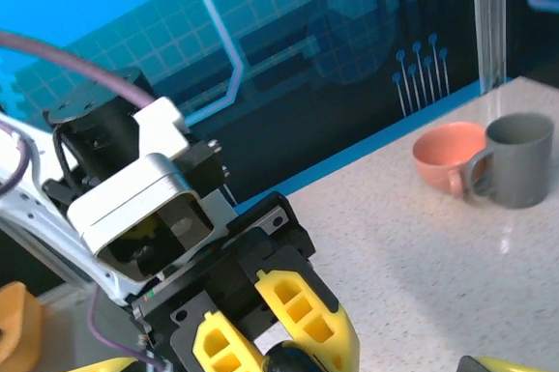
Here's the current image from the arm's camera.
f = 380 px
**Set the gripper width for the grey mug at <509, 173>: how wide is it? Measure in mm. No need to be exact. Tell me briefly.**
Close to 100 millimeters.

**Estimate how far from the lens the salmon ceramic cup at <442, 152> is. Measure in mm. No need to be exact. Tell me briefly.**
It's 643 millimeters away.

